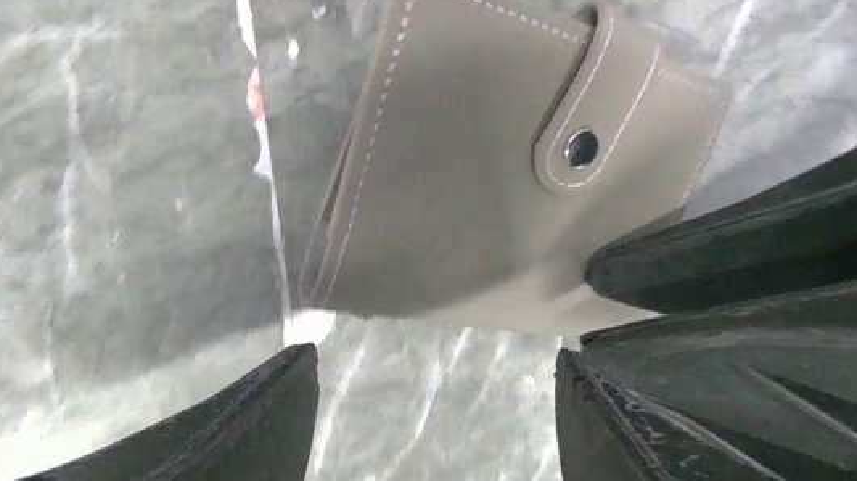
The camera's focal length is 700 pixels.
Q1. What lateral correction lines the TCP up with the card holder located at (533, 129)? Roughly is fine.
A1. 2 centimetres to the right

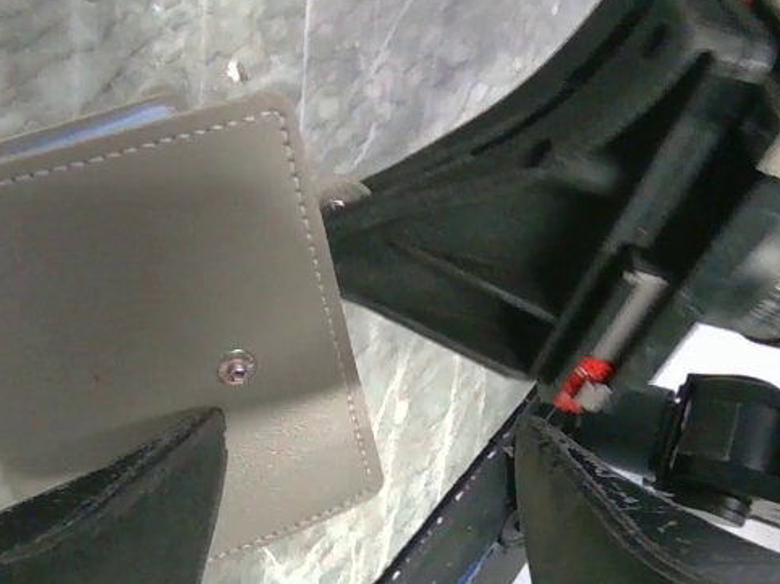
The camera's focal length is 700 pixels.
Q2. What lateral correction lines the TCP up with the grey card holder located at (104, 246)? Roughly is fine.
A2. 5 centimetres to the left

